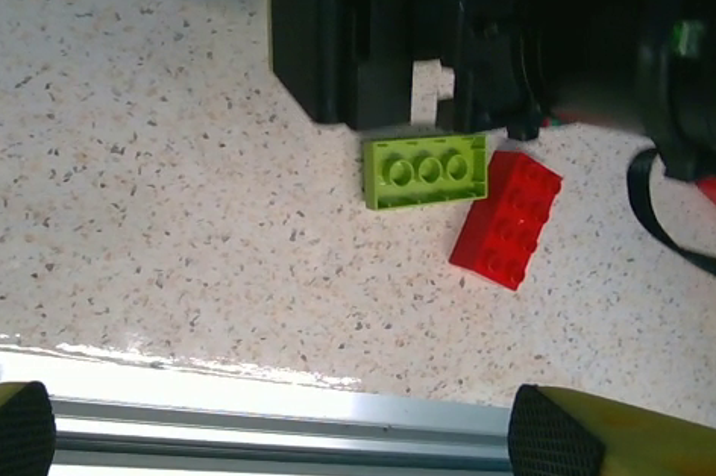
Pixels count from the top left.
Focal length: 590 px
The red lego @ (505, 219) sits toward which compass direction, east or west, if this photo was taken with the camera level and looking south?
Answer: west
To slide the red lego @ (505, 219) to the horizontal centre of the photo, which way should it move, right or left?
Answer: left
